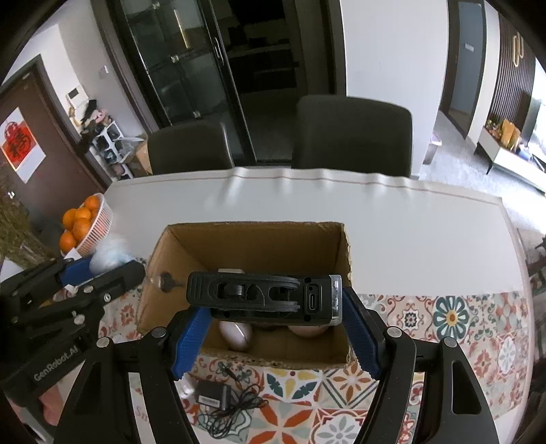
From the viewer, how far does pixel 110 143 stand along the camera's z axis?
4.246 ft

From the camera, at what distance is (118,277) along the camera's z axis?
0.10 meters

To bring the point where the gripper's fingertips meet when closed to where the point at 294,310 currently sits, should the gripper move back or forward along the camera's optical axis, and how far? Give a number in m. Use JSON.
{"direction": "back", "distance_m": 0.036}

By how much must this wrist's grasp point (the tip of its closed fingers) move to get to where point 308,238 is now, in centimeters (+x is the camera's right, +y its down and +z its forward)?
(3.7, -3.3, 11.5)

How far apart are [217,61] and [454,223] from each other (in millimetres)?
1465

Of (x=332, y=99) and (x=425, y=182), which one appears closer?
(x=425, y=182)

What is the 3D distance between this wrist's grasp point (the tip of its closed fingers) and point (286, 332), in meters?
0.20

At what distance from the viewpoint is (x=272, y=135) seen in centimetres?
192.1

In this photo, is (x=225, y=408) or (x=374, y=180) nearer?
(x=225, y=408)

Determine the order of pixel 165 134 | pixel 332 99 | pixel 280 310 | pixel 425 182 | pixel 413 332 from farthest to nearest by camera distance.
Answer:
pixel 165 134 → pixel 332 99 → pixel 425 182 → pixel 413 332 → pixel 280 310

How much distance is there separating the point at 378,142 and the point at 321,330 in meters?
0.55

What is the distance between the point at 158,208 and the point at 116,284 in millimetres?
497

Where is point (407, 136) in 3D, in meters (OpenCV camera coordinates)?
(0.393, -0.294, 0.490)

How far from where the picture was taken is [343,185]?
1.499ft

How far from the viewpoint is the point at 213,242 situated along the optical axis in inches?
11.08

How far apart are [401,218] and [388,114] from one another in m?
0.34

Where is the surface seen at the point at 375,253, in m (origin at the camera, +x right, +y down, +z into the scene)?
(0.182, 0.034, 0.354)

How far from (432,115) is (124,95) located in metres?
2.23

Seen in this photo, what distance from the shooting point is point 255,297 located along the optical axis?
0.311 ft

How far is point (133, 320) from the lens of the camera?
13.79 inches

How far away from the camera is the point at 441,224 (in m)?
0.36

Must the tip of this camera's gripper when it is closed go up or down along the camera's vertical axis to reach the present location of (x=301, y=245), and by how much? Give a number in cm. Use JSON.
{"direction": "up", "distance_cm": 2.4}

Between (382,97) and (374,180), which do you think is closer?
(374,180)

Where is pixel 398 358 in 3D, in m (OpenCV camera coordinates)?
(0.044, 0.045, 0.057)

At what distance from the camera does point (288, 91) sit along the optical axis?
2633 millimetres

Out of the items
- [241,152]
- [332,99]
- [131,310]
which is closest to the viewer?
[131,310]

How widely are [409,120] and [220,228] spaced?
60.4 cm
